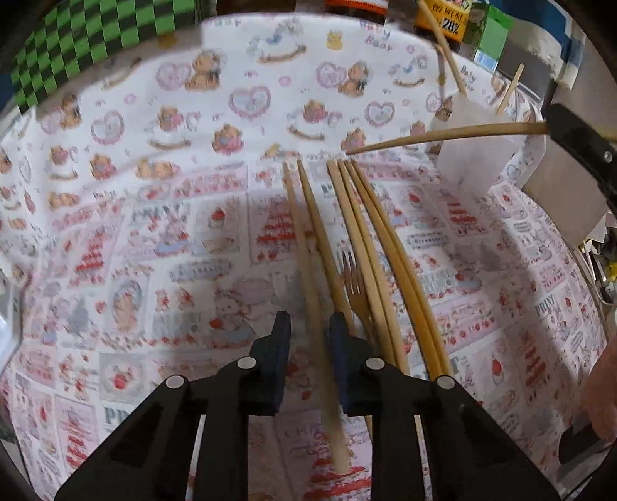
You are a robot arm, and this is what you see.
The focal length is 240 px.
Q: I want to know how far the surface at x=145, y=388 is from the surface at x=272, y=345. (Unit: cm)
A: 9.2
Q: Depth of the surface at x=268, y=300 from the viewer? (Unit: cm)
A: 14.0
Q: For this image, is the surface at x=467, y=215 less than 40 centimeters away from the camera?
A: Yes
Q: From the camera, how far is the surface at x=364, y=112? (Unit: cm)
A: 20.4
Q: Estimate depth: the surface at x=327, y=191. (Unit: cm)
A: 20.1
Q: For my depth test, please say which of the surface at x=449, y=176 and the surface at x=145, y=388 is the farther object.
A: surface at x=449, y=176
